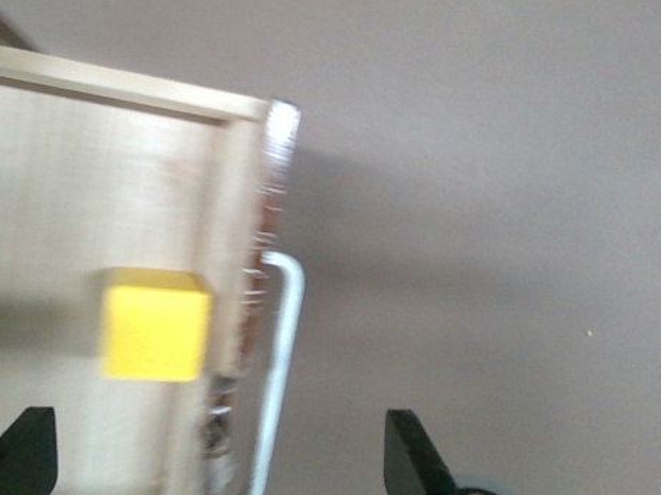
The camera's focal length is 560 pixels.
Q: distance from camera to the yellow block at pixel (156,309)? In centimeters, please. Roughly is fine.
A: From where the picture was taken, the yellow block at pixel (156,309) is about 27 centimeters away.
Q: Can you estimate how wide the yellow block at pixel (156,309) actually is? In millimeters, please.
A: From the image, the width of the yellow block at pixel (156,309) is estimated at 49 millimeters.
